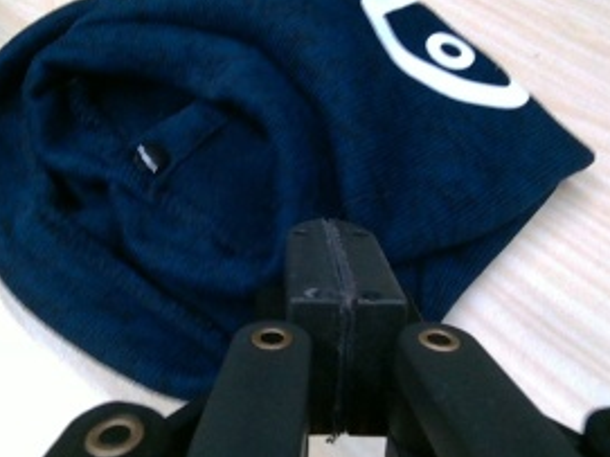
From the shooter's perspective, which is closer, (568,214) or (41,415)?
(41,415)

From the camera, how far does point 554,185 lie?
0.624 feet

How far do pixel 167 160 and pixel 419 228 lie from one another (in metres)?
0.091

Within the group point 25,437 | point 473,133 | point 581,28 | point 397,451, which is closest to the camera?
point 397,451

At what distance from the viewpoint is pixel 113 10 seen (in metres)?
0.190

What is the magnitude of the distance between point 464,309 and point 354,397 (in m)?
0.110

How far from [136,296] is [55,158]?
0.065 metres

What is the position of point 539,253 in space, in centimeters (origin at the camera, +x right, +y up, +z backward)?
(8.8, -0.9, -19.1)

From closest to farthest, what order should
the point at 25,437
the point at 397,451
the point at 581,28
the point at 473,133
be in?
the point at 397,451 < the point at 25,437 < the point at 473,133 < the point at 581,28

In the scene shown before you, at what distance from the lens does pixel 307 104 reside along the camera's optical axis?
0.559 feet

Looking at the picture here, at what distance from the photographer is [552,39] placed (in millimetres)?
248

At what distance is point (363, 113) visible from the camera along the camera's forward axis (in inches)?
6.58

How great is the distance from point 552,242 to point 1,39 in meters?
0.279

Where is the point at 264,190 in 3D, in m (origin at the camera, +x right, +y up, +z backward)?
(-0.014, 0.013, -0.169)

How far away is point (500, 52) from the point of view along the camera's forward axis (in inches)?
9.56

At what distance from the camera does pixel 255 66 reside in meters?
0.171

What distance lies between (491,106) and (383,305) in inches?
5.51

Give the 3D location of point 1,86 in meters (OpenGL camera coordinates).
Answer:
(-0.133, 0.062, -0.205)

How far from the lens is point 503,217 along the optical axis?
7.02 inches

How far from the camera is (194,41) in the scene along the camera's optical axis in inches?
6.99

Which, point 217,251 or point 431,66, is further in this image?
point 431,66

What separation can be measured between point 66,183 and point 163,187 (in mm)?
42

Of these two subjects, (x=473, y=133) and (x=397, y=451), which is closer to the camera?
(x=397, y=451)
